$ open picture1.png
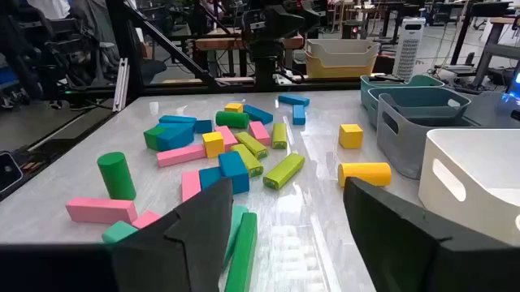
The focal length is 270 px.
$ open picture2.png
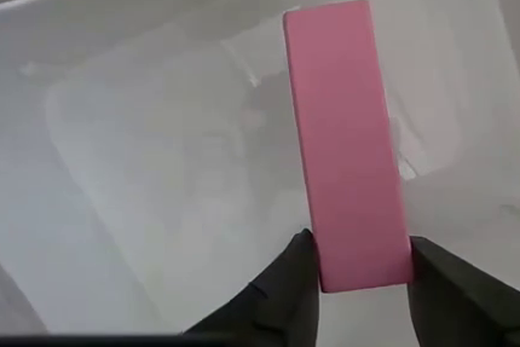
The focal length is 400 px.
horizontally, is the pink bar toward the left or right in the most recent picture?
Right

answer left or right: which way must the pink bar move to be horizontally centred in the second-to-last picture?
Right

